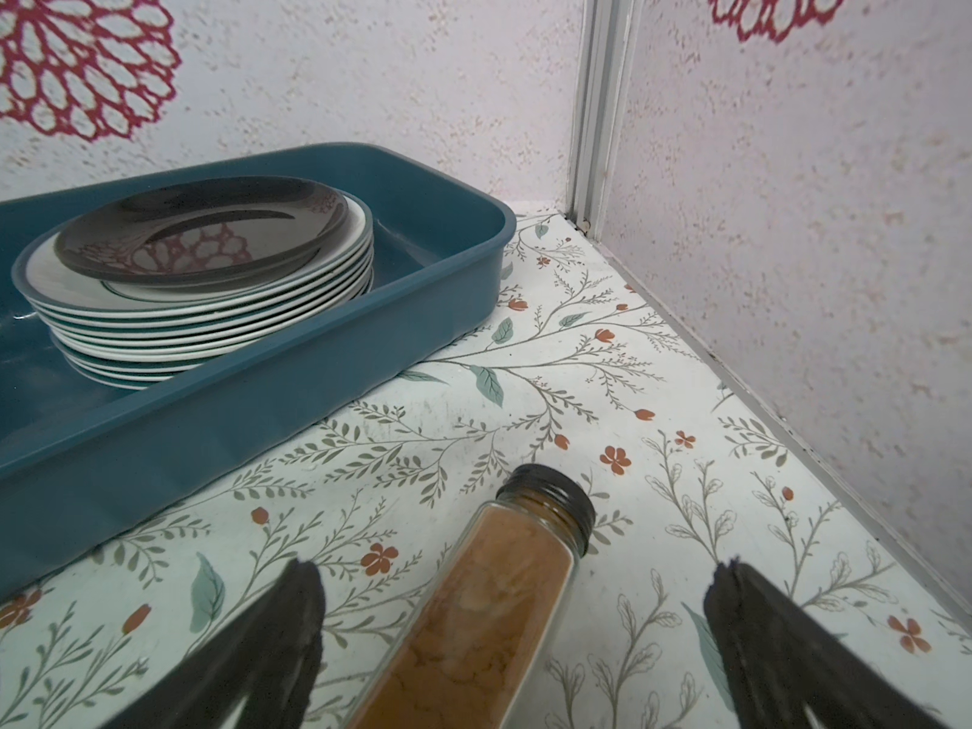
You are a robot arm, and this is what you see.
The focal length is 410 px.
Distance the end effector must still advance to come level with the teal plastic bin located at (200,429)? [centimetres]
About 8.0 centimetres.
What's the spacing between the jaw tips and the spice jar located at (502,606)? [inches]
About 1.8 inches.
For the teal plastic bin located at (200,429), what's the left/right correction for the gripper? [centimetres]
Left: 13.6 centimetres.
